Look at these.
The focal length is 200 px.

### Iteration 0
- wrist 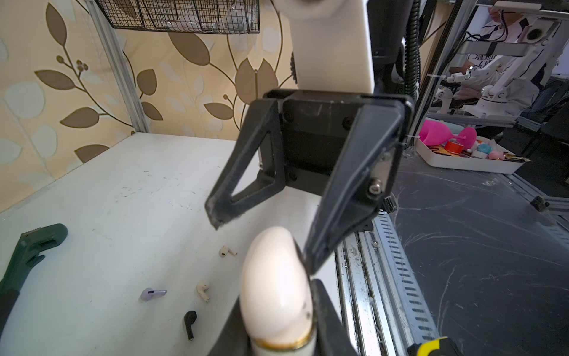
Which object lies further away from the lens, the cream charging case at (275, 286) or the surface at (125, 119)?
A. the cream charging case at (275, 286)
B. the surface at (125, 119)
B.


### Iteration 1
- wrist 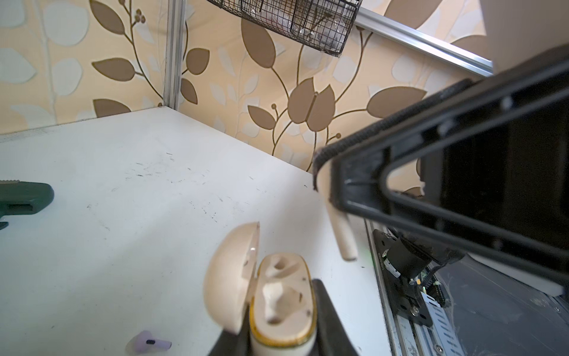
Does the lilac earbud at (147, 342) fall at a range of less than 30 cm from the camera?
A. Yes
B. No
A.

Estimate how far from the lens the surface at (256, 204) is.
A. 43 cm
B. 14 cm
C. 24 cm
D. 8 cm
A.

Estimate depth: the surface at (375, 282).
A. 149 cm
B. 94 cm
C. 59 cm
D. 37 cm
D.


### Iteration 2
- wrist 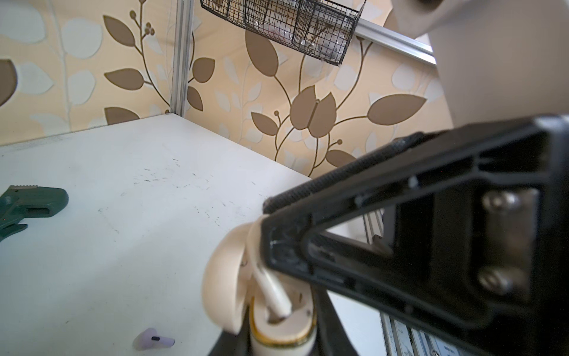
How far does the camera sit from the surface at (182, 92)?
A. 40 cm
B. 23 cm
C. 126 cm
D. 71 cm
D.

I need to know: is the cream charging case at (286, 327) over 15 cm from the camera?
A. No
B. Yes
A.

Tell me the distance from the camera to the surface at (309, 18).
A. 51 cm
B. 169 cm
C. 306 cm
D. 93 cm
A.


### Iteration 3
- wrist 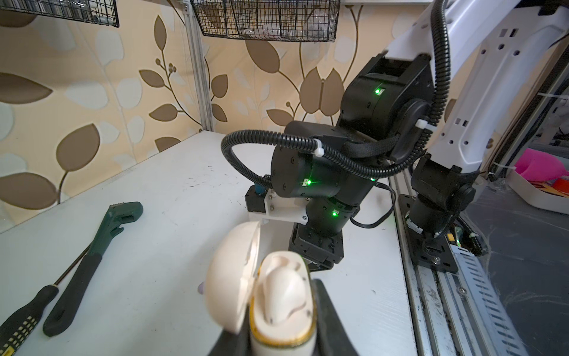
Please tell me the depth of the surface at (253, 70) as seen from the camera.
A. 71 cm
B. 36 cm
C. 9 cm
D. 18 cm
A.


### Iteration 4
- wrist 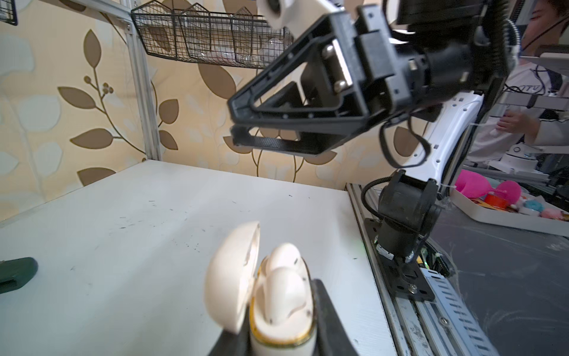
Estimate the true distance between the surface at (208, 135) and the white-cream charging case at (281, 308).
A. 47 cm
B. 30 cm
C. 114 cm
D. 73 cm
D.

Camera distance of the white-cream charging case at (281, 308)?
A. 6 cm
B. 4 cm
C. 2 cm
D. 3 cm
A.

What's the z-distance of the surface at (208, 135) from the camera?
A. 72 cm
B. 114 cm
A.

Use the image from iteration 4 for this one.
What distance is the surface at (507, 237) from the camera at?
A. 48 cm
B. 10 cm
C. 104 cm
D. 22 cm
A.

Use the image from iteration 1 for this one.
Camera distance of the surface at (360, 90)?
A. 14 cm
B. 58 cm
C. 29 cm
B.

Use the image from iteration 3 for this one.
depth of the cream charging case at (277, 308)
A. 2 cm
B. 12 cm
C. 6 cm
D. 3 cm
C.

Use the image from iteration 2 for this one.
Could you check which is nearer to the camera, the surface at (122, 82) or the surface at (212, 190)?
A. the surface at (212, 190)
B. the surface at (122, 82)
A.

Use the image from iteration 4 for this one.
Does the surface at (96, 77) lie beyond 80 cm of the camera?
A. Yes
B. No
B.

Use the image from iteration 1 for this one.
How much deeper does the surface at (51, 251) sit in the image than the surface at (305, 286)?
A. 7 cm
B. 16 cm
B.

